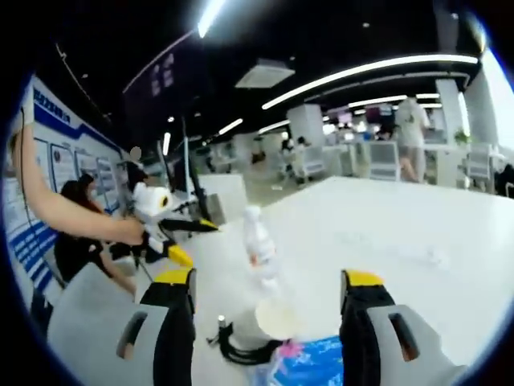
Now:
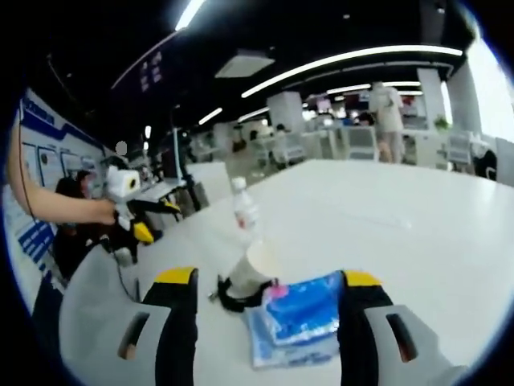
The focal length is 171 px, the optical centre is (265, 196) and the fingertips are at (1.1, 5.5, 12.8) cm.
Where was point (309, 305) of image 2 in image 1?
[325, 373]
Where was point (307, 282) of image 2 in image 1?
[325, 341]
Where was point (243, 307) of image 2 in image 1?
[247, 364]
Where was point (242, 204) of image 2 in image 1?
[256, 239]
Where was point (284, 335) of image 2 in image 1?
out of view
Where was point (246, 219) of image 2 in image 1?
[259, 257]
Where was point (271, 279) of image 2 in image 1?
[281, 340]
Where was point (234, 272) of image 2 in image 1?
[239, 321]
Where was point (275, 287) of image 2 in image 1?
[286, 346]
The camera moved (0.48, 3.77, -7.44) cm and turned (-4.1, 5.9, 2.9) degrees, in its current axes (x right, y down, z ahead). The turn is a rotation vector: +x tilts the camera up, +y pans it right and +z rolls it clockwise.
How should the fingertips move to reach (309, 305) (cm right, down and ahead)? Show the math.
Match in image 1: (325, 373)
Lens distortion: too large to triangulate
Depth by eye ≈ 19.7 cm
Right of the camera ≈ 6.2 cm
Down from the camera ≈ 15.2 cm
Offset = (right, down, depth) − fingertips = (6.2, 15.2, 19.7) − (1.1, 5.5, 12.8) = (5.1, 9.7, 6.9) cm
Between the fingers? no
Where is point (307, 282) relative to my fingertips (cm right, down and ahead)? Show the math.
Match in image 1: (325, 341)
Lens distortion: too large to triangulate
Depth by eye ≈ 25.6 cm
Right of the camera ≈ 7.1 cm
Down from the camera ≈ 14.6 cm
Offset = (right, down, depth) − fingertips = (7.1, 14.6, 25.6) − (1.1, 5.5, 12.8) = (6.0, 9.1, 12.8) cm
Between the fingers? no
